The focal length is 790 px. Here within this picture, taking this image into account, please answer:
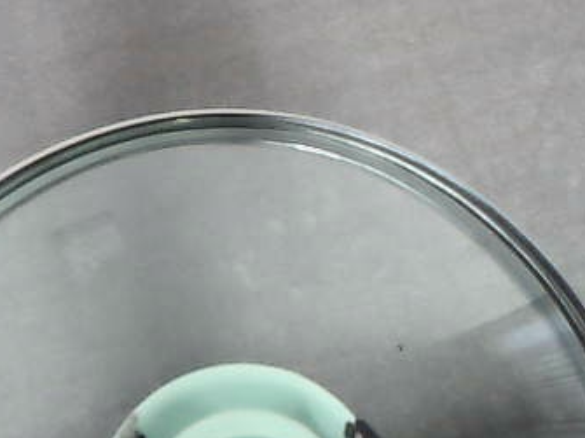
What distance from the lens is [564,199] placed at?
425 millimetres

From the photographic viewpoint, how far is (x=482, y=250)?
16.4 cm

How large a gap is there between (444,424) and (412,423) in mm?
15

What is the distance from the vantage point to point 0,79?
0.431m

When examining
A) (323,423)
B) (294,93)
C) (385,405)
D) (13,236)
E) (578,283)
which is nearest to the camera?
(323,423)

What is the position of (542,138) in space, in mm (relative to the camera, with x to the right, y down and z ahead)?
(133, -42, 437)

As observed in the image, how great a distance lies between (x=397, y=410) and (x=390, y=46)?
20.3cm

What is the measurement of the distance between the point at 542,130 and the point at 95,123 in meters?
0.240

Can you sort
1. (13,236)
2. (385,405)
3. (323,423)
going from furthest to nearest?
(385,405) > (13,236) > (323,423)

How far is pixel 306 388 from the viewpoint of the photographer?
0.116m

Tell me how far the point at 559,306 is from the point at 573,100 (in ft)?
1.026

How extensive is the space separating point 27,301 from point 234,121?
0.055 meters

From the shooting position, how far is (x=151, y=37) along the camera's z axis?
44.6cm

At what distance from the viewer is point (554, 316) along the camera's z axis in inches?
6.36

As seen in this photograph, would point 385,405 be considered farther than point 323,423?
Yes

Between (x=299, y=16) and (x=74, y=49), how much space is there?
0.127 m

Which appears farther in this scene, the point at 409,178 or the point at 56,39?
the point at 56,39

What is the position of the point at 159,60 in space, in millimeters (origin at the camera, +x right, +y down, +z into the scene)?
(-74, -88, 442)

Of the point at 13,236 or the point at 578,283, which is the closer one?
the point at 13,236

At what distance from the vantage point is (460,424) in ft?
1.248

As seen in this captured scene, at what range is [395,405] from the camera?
37.6cm

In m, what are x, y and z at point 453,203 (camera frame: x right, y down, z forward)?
(0.033, -0.003, 0.165)

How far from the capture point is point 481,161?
0.430m
